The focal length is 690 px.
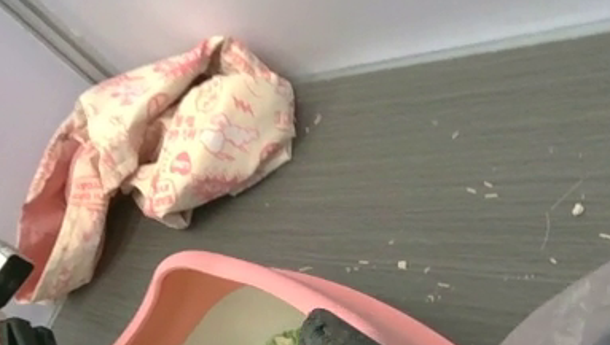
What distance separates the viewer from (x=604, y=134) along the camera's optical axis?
0.528 m

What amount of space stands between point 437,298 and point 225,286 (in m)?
0.152

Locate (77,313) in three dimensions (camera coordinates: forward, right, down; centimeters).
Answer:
(77.1, -26.6, 16.6)

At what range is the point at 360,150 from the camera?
662 mm

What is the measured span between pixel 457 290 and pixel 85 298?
459 millimetres

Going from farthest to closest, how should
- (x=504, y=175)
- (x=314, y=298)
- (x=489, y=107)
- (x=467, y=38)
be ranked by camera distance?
(x=467, y=38) > (x=489, y=107) > (x=504, y=175) > (x=314, y=298)

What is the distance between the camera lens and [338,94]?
28.87 inches

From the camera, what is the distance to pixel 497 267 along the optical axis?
50.6cm

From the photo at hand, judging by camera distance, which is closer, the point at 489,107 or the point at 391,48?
the point at 489,107

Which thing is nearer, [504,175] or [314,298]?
[314,298]

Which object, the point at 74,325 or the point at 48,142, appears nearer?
the point at 74,325

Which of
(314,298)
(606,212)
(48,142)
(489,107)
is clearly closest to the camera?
(314,298)

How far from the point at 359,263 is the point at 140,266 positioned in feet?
0.938

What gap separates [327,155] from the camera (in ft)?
2.249

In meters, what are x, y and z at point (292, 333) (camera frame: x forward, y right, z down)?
(0.521, -0.010, 0.121)

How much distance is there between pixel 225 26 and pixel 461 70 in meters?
0.265

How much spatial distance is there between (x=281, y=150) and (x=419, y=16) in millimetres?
174

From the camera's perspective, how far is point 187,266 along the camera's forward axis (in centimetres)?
44.8

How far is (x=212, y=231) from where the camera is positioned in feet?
2.345

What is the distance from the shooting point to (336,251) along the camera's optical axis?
1.970 ft

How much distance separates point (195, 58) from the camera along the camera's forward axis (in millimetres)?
737

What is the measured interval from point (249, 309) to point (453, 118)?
0.802 feet

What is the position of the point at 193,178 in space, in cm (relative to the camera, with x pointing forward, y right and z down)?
(67.5, -11.0, 0.6)
